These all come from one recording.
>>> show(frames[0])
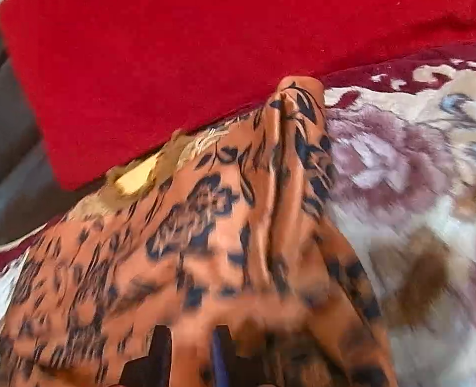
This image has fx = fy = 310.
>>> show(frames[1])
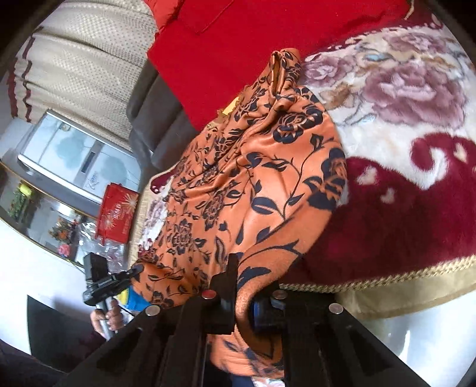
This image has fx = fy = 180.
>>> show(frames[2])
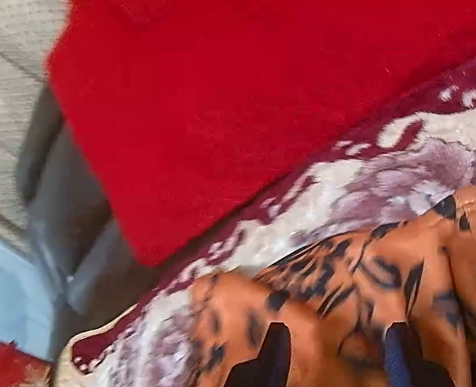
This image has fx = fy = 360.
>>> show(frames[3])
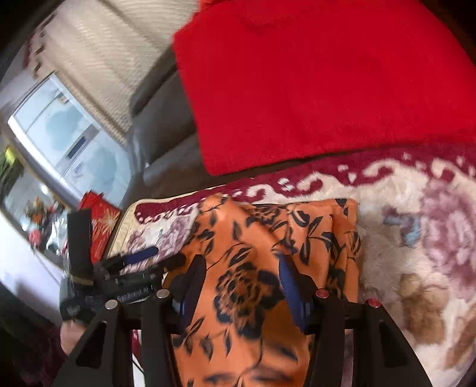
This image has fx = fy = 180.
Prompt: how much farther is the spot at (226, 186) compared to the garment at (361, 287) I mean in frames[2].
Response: 35 cm farther.

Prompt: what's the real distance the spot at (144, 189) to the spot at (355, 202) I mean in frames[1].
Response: Looks like 98 cm.

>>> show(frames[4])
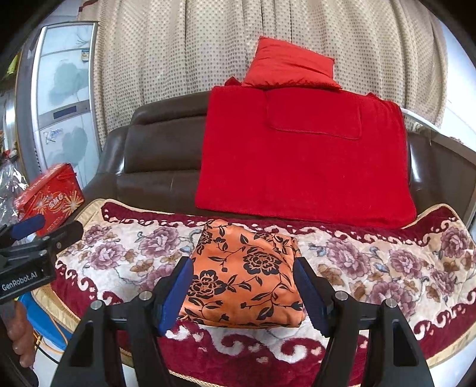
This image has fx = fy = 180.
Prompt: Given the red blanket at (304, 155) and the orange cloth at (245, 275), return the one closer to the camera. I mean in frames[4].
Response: The orange cloth is in front.

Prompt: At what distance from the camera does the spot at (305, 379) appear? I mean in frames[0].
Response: Somewhere near 12 cm.

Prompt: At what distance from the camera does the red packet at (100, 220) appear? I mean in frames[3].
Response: 63 cm from the camera.

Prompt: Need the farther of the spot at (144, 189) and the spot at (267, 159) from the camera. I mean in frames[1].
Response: My answer is the spot at (144, 189).

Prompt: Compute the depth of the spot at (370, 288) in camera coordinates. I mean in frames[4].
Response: That's 31 cm.

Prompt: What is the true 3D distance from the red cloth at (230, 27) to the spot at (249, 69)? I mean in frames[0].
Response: Somewhere around 7 cm.

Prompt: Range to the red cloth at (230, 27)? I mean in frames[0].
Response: I'd estimate 36 cm.

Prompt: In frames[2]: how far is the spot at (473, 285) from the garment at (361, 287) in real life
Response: Somewhere around 5 cm.

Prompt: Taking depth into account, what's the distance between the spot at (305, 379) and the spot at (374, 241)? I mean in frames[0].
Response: ~9 cm

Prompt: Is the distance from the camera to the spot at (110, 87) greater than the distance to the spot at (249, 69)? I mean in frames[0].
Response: Yes.

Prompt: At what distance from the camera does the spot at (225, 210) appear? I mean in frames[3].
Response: Its depth is about 25 cm.

